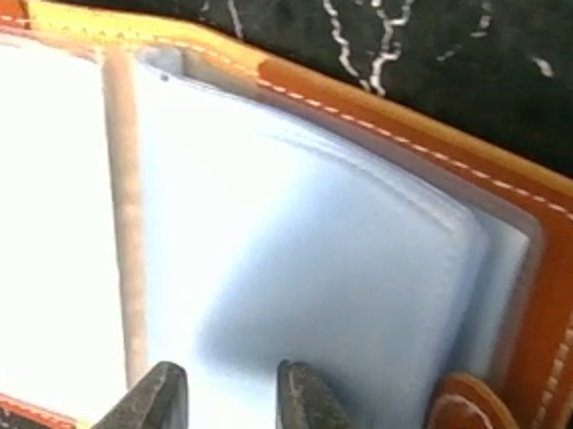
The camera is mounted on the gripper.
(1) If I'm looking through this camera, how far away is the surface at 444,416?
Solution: 12.4 cm
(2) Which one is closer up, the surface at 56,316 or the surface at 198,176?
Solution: the surface at 198,176
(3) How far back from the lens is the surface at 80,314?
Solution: 17.4 cm
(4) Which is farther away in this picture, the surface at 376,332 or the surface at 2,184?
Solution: the surface at 2,184
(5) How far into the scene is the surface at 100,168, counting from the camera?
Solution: 15.1 cm
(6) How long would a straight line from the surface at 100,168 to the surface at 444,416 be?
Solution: 7.2 cm
